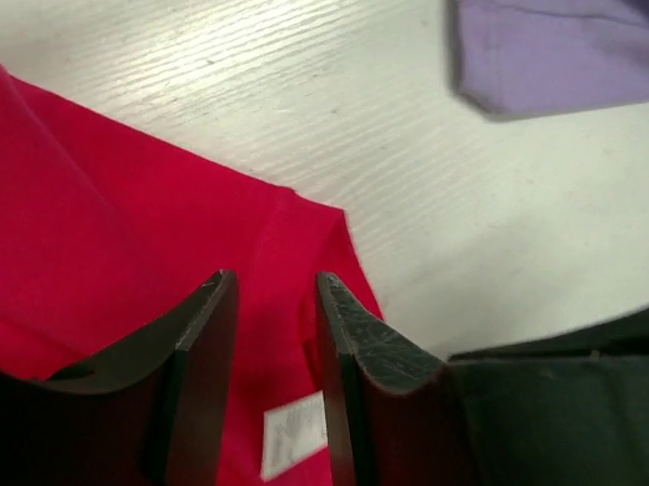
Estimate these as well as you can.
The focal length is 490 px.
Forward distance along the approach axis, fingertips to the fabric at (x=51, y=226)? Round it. approx. 3 centimetres
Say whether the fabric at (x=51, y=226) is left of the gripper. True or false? true
